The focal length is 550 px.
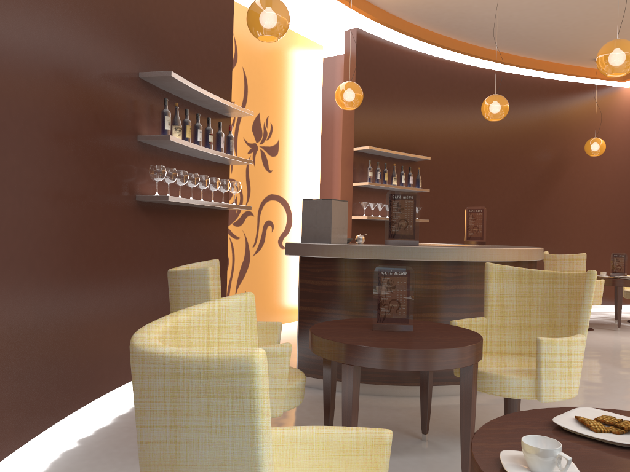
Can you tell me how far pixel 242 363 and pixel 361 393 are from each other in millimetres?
3495

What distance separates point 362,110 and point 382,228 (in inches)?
62.5

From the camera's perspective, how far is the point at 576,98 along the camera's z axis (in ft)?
29.7

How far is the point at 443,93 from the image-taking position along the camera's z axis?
8.02m

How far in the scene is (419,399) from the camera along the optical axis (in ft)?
12.9

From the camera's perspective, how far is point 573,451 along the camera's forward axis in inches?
49.8

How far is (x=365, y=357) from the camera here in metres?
2.41

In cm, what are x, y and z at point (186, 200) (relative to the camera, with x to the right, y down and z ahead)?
(-95, -26, 404)

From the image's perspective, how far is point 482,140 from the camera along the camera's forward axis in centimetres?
841

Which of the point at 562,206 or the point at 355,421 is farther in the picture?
the point at 562,206

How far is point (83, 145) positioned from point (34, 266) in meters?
0.83

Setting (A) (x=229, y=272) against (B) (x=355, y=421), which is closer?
(B) (x=355, y=421)

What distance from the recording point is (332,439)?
1373 mm

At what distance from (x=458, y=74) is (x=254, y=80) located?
3.36 meters

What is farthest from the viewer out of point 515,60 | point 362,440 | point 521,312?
point 515,60

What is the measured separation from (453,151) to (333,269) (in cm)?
478

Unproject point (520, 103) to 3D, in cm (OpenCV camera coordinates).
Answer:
(328, -211, 870)

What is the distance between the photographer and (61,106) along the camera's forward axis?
295 centimetres

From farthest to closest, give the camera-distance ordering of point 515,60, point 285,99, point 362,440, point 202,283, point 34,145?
point 515,60 → point 285,99 → point 34,145 → point 202,283 → point 362,440

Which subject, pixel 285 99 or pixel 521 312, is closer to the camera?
pixel 521 312

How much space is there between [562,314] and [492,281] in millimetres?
448

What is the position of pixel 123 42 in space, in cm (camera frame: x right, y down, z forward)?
(-127, -129, 363)

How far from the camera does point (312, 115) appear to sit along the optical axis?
7.45 metres
